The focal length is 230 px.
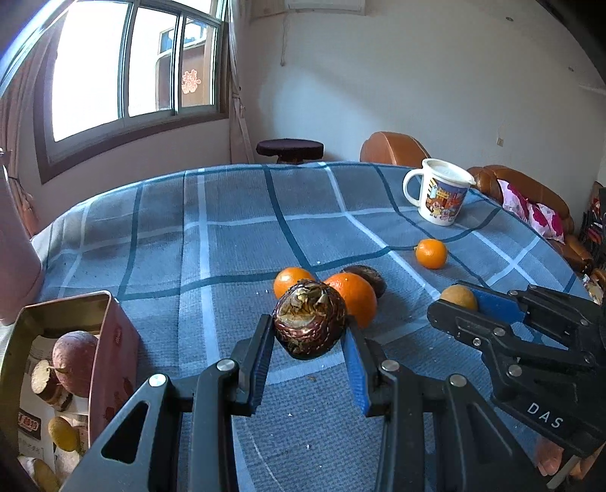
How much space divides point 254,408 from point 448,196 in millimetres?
387

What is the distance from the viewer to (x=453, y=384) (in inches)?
2.41

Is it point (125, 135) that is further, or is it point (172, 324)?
point (125, 135)

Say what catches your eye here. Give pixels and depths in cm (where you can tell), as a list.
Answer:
- yellowish fruit (459, 297): 11.6 cm
- small yellow fruit (63, 433)
- blue plaid counter (227, 235): 27.3 cm
- reddish-purple passion fruit (74, 363)
- dark wrinkled passion fruit (310, 322): 10.2 cm
- open pink rectangular tin (114, 341): 11.2 cm

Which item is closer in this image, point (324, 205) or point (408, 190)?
point (324, 205)

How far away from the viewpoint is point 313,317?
102 mm

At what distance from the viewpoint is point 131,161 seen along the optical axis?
968mm

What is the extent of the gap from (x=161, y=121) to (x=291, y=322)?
5.583 feet

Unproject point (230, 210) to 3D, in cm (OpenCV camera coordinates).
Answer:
(-10.3, -7.0, 30.6)

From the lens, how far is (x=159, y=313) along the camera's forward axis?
178 mm

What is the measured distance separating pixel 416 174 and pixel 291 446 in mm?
410

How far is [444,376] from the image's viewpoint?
142 millimetres

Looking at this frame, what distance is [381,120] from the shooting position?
78.78 inches

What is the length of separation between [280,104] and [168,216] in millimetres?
2392

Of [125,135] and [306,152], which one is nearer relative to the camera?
[125,135]

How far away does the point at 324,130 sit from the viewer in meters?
2.178

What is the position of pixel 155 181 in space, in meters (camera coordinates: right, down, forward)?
(-0.233, -0.123, 0.294)

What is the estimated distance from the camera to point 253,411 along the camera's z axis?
0.067 metres
